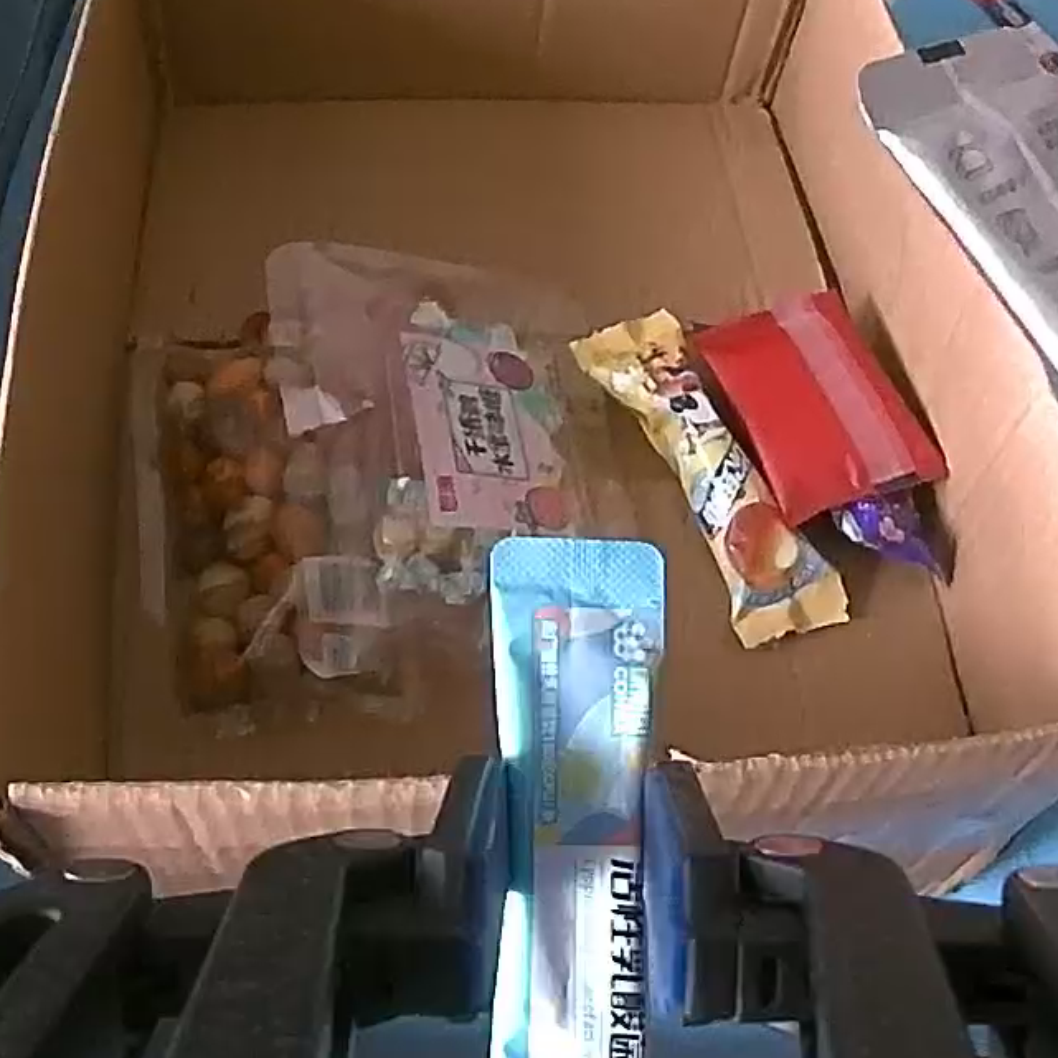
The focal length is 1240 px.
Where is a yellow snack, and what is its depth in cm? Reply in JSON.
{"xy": [783, 590], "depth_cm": 38.4}
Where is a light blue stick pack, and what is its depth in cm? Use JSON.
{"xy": [581, 613], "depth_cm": 16.3}
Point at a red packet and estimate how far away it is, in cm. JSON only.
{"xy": [821, 411], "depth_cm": 39.7}
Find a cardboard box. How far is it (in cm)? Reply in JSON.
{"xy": [599, 99], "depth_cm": 51.8}
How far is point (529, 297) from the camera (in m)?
0.44
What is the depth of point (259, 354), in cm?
40.9
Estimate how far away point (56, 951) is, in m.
0.08
